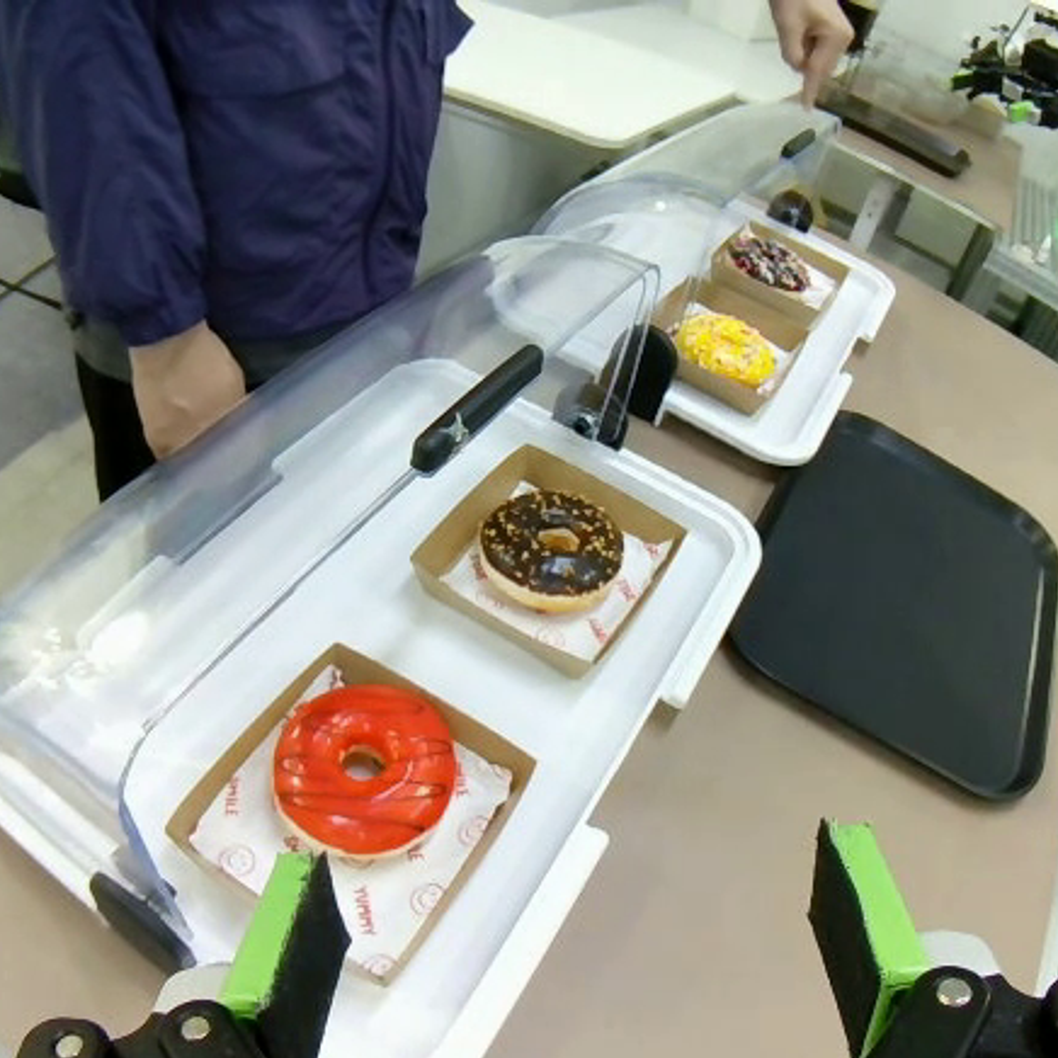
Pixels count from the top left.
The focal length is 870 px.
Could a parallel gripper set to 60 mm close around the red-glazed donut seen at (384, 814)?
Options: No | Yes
No
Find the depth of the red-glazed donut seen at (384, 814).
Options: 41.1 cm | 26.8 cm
41.1 cm
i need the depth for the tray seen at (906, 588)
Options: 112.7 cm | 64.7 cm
64.7 cm
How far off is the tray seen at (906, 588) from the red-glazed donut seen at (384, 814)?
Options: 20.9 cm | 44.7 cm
44.7 cm
